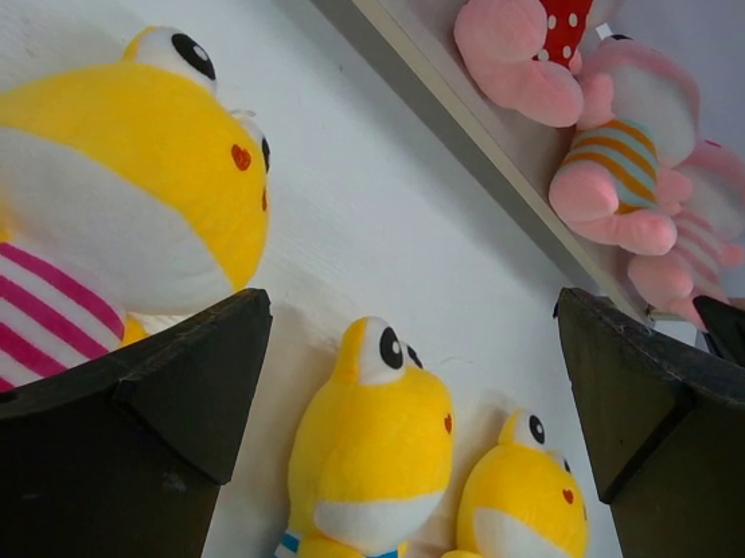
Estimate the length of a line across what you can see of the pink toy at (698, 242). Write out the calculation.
True span ~ 15.6 cm
Opposite edges: (664, 309), (741, 160)
Apparent span = sqrt((741 - 664)**2 + (309 - 160)**2) = 168 px
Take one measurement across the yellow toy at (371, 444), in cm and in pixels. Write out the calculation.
True span ~ 8.3 cm
Opposite edges: (298, 433), (450, 457)
Apparent span = sqrt((450 - 298)**2 + (457 - 433)**2) = 154 px
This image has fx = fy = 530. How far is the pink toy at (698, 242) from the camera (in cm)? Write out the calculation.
Distance from the camera = focal length * true span / apparent span = 530 * 15.6 / 168 = 49.2 cm
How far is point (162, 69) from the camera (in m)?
0.209
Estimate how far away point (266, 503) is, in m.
0.294
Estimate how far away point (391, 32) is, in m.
0.304
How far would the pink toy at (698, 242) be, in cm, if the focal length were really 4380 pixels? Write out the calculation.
Distance from the camera = focal length * true span / apparent span = 4380 * 15.6 / 168 = 406.7 cm
